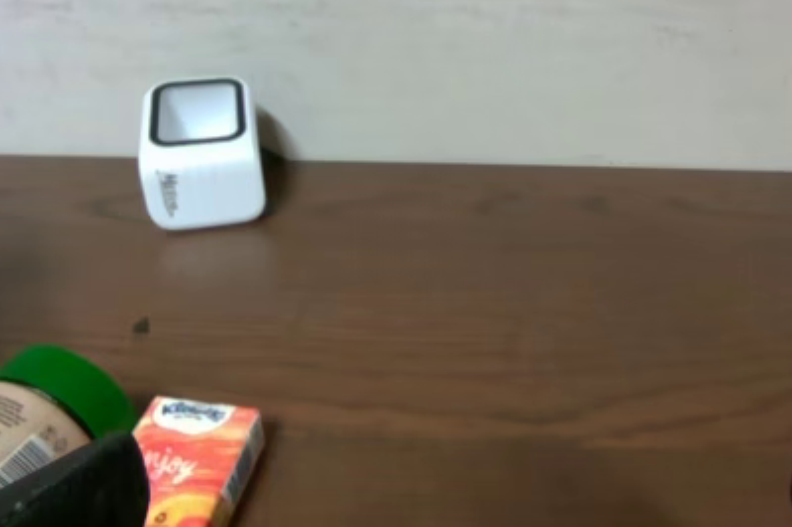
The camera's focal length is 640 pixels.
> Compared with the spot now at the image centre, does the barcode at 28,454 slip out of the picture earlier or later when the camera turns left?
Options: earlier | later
later
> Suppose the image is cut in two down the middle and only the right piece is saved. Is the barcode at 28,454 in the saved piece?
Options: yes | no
no
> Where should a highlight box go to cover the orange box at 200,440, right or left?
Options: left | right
left
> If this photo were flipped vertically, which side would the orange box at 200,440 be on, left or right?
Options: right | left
left
